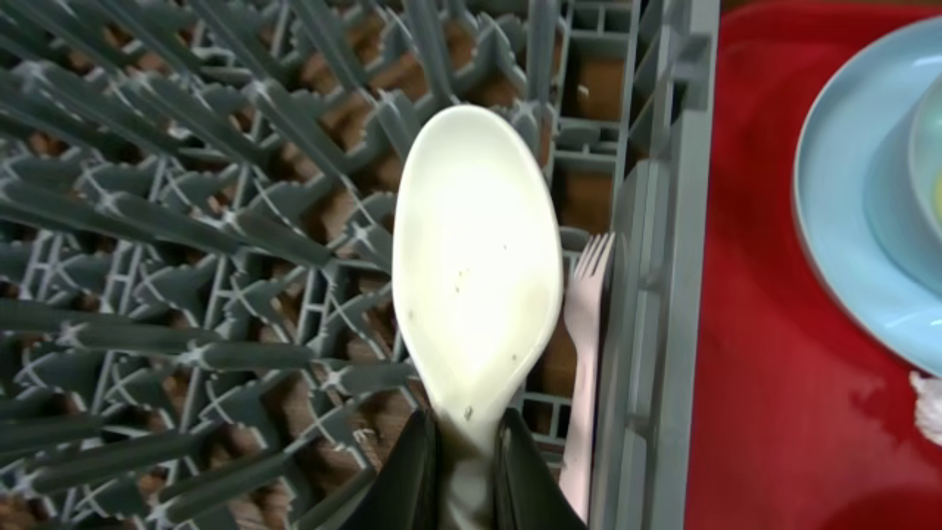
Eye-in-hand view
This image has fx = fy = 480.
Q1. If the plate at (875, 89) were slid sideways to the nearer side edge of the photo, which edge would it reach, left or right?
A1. Right.

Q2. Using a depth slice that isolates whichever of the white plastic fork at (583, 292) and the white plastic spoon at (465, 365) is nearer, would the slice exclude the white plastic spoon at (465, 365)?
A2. No.

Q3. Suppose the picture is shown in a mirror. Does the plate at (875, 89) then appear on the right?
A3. No.

